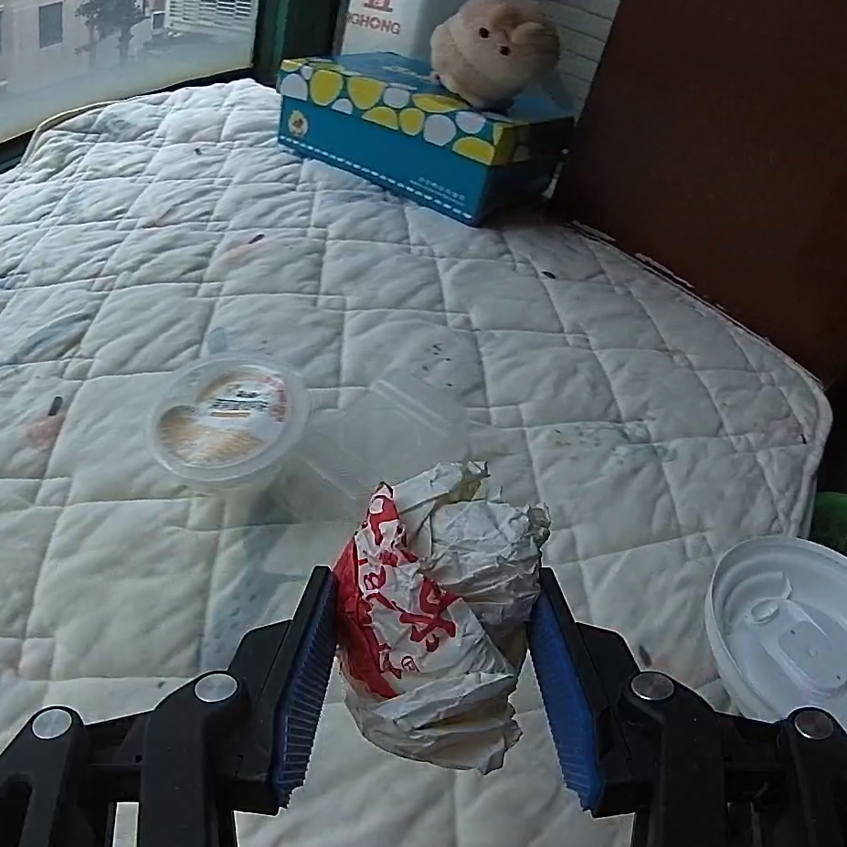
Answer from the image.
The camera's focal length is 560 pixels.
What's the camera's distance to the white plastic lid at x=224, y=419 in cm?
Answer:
About 21.9 centimetres from the camera.
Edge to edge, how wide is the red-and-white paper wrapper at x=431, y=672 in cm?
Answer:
Just about 3.7 centimetres.
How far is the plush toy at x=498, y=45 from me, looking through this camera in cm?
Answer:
I'd say 31.1 centimetres.
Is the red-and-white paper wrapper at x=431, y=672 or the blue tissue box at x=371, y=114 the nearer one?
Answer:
The red-and-white paper wrapper is closer.
